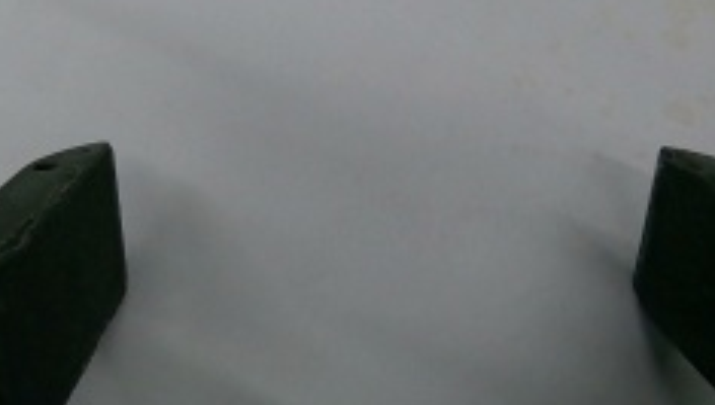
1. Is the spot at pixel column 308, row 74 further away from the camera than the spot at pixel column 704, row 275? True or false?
true
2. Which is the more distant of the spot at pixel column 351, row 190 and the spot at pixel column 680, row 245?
spot at pixel column 351, row 190
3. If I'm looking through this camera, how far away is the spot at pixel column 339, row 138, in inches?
4.5
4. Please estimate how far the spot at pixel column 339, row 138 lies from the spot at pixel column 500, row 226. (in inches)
1.2
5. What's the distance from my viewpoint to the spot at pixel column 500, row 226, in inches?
4.3
